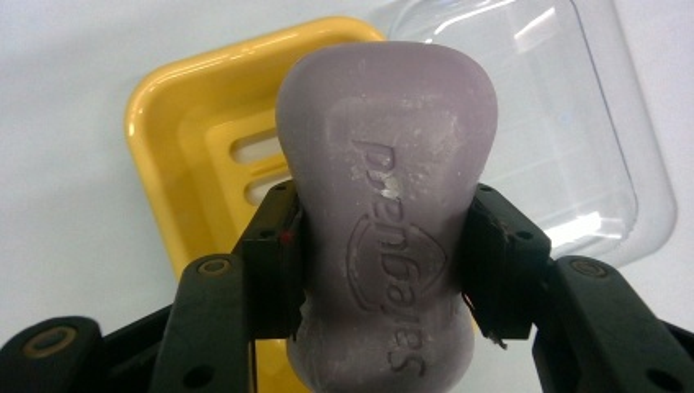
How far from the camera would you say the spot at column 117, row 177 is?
14.6 cm
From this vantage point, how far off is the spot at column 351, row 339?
7.2 cm
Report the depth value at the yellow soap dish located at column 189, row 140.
13.3 cm
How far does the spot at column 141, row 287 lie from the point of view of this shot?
14.9 cm
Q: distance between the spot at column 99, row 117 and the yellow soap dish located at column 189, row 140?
4.5 cm
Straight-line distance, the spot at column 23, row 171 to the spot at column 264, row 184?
9.8 cm
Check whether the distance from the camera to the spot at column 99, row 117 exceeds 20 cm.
no
